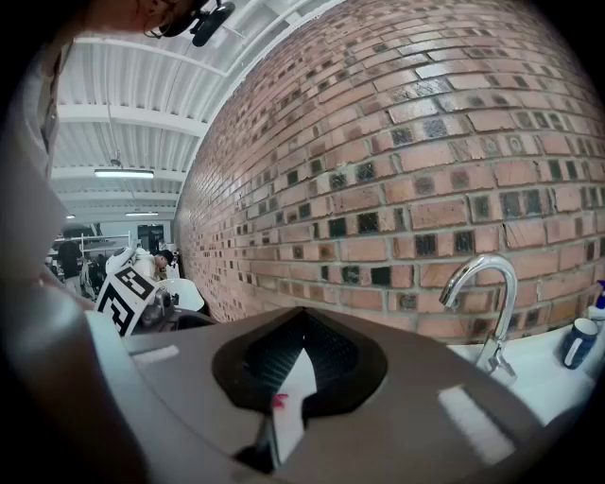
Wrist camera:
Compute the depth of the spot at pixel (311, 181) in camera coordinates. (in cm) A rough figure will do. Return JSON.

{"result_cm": 40}

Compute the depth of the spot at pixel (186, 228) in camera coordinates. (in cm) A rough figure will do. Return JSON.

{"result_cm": 204}

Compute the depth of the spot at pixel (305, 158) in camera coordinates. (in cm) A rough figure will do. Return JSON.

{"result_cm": 41}

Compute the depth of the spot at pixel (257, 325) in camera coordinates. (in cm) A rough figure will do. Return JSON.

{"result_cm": 7}

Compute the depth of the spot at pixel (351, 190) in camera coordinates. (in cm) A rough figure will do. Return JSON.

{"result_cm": 33}

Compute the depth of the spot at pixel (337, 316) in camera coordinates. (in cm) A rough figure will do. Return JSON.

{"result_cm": 9}

